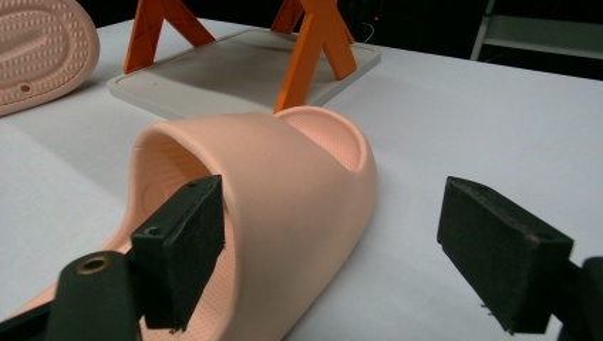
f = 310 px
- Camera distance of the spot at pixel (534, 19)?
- Approximately 155.1 cm.
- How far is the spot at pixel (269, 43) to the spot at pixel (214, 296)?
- Somewhere around 38.6 cm.
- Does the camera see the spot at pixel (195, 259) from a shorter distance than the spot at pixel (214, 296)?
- yes
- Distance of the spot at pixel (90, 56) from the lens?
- That's 35.2 cm.
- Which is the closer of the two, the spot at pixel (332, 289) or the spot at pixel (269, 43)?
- The spot at pixel (332, 289) is closest.
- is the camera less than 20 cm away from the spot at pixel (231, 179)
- yes
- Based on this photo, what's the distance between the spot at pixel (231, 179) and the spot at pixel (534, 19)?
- They're about 203.1 cm apart.
